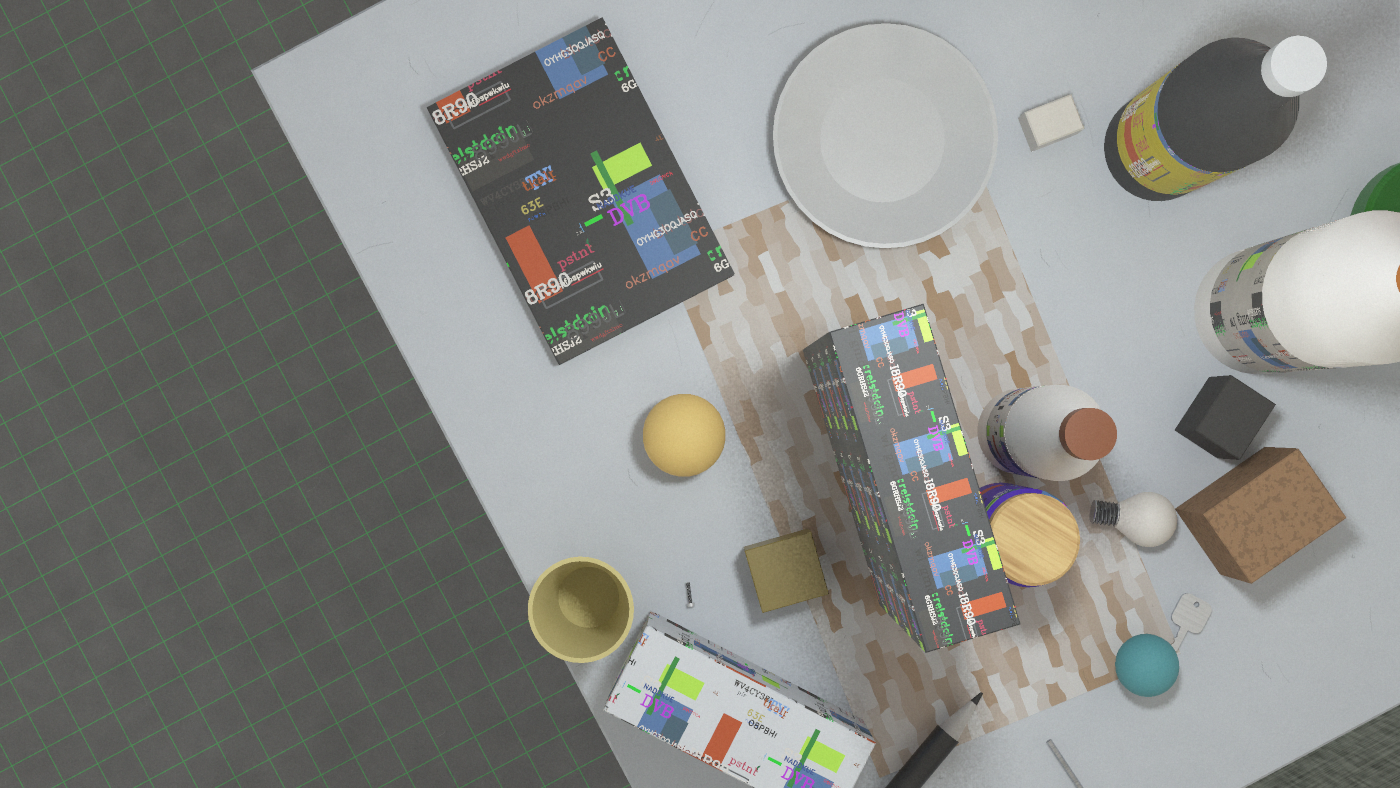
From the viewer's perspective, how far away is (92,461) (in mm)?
2182

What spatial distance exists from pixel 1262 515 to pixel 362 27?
69.7 cm

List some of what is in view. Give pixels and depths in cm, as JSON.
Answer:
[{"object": "bottle", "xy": [1045, 432], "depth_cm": 110.2}, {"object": "box", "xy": [1260, 513], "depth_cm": 120.6}]

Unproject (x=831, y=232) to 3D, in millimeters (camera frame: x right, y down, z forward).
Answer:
(90, -111, 1257)

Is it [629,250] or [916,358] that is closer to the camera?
[916,358]

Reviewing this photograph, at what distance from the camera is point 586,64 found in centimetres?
127.0

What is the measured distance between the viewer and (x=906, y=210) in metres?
1.27

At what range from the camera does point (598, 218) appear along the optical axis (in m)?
1.27

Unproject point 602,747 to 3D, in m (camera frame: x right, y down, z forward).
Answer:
(-0.116, 0.419, 2.177)

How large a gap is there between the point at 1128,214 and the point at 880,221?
0.17 metres

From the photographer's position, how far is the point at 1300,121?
1.28m

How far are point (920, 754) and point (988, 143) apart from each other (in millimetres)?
422

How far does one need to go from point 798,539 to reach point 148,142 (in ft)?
4.12

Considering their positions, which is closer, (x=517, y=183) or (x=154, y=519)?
(x=517, y=183)

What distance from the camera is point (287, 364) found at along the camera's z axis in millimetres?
2183

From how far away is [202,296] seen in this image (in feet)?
7.17

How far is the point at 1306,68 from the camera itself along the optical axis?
3.222 ft
